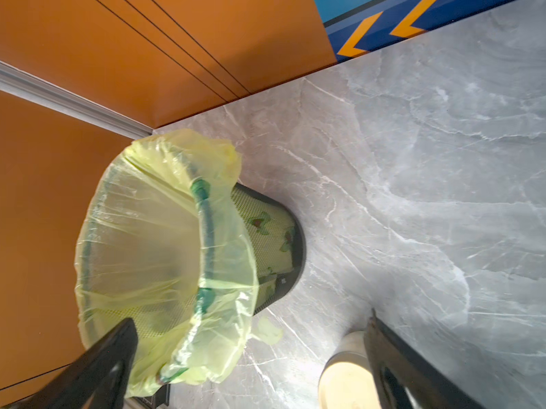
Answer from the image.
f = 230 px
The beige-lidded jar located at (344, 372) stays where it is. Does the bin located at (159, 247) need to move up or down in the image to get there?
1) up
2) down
2

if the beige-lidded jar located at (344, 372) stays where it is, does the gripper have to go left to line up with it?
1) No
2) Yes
1

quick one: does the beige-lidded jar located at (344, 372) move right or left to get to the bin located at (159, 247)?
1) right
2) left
2

